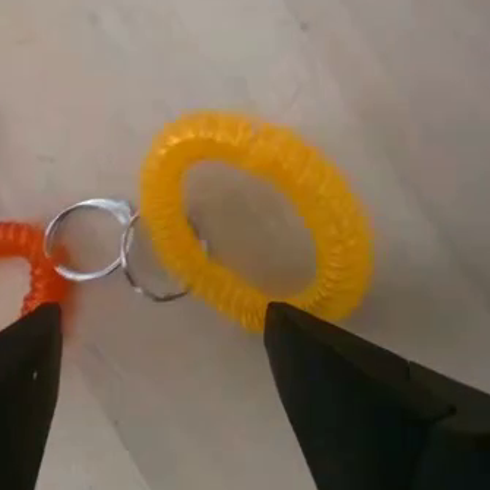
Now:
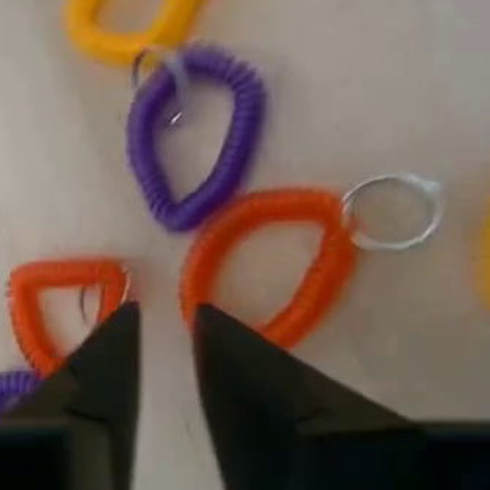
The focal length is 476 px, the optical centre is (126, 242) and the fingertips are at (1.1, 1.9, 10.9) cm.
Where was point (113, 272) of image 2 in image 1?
out of view
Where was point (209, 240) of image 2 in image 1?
out of view
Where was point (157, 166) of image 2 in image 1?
out of view
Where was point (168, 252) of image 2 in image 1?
out of view
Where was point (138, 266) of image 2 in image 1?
out of view
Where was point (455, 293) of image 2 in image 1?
[154, 314]
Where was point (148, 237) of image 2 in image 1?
out of view
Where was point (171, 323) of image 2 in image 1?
out of view
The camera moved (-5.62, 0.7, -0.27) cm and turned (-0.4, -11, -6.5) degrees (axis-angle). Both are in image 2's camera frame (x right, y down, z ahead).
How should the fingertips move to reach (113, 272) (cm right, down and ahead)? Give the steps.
Same point in image 1: out of view, so can't triangulate
Depth by eye ≈ 16.1 cm
Right of the camera = (x - centre x) × depth / focal length = (113 - 126) × 16.1 / 476 = -0.4 cm
Down from the camera = (y - centre y) × depth / focal length = (272 - 242) × 16.1 / 476 = 1.0 cm
From the fingertips = (right, down, depth) - fingertips = (-0.4, 1.0, 16.1) - (1.1, 1.9, 10.9) = (-1.5, -0.9, 5.2) cm
Between the fingers? no
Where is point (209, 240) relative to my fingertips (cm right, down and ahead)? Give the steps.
Same point in image 1: out of view, so can't triangulate
Depth by eye ≈ 14.6 cm
Right of the camera = (x - centre x) × depth / focal length = (209 - 126) × 14.6 / 476 = 2.5 cm
Down from the camera = (y - centre y) × depth / focal length = (240 - 242) × 14.6 / 476 = -0.1 cm
From the fingertips = (right, down, depth) - fingertips = (2.5, -0.1, 14.6) - (1.1, 1.9, 10.9) = (1.4, -2.0, 3.7) cm
Between the fingers? no
